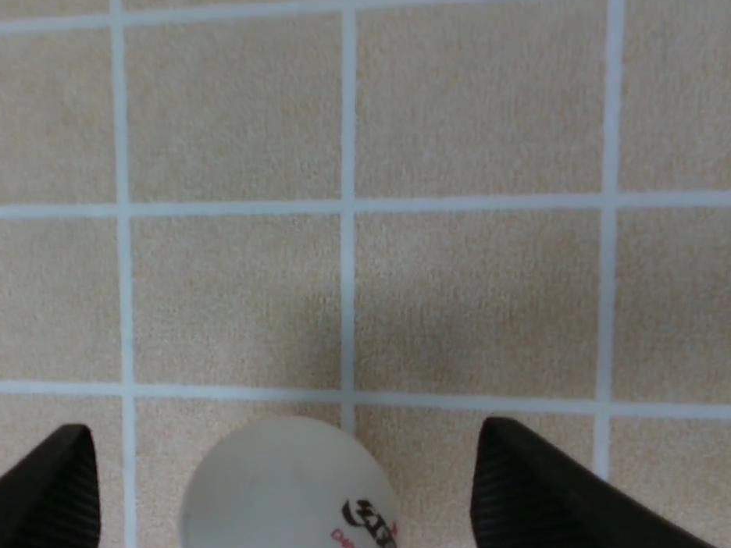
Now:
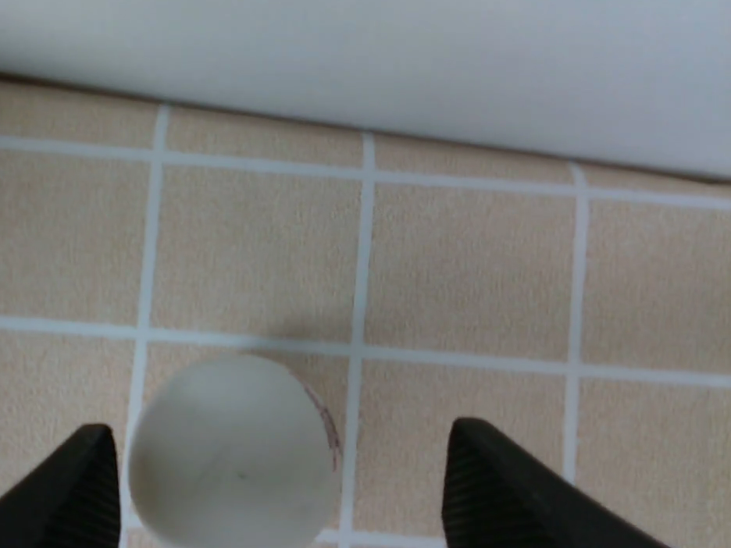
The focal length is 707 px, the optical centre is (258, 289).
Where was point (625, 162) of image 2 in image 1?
out of view
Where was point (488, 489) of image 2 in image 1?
on the gripper
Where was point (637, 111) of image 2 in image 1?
out of view
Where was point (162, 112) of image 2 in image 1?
out of view
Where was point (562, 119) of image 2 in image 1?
out of view
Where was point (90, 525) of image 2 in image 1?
on the gripper
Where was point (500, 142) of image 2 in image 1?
out of view
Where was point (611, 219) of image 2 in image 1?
out of view
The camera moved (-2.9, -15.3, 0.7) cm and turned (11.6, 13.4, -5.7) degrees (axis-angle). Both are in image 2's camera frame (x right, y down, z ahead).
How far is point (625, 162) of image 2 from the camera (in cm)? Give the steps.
Same point in image 1: out of view, so can't triangulate
Estimated depth ≈ 16.0 cm
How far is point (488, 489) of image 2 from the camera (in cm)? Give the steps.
Same point in image 1: it moves with the camera, so can't triangulate
Estimated depth ≈ 9.9 cm
